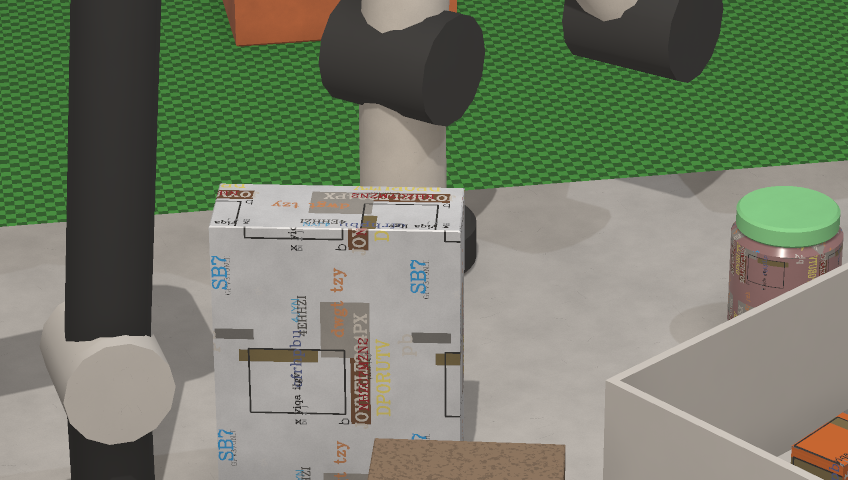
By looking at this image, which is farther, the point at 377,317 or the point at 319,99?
the point at 319,99

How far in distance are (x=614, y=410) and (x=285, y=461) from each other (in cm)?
23.0

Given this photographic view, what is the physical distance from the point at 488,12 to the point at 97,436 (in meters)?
3.034

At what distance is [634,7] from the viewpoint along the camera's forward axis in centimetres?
221.7

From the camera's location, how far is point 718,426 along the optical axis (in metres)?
1.959

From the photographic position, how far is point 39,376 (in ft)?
6.971

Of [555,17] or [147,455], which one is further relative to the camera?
[555,17]

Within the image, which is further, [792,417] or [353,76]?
[353,76]

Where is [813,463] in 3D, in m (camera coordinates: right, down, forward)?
(0.235, 0.135, 1.853)

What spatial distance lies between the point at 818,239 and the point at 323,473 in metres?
0.398

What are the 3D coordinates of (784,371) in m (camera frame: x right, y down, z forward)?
(0.234, 0.085, 1.990)

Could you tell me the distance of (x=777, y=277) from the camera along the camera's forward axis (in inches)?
83.69

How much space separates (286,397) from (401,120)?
318 millimetres

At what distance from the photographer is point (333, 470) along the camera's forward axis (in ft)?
6.466

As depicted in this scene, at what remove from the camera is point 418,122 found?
2200mm

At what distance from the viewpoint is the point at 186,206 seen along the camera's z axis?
418.9cm

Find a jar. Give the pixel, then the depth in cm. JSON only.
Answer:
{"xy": [780, 244], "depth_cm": 211.7}

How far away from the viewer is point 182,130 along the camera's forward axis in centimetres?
441.3
